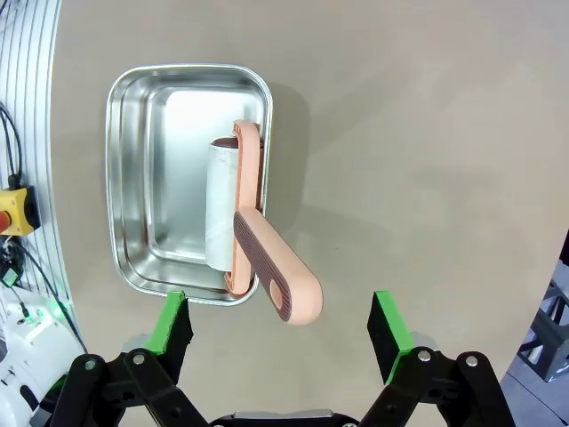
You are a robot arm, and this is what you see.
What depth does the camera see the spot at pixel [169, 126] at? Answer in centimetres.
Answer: The depth is 26.7 cm.
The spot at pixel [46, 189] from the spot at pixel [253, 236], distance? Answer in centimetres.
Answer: Just about 48.2 cm.
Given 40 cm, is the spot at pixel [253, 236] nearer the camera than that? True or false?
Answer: True.
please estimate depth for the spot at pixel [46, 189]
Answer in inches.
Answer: It's 17.6 in away.
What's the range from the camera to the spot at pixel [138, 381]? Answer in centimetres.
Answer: About 7.9 cm.
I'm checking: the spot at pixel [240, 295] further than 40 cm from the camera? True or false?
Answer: False.
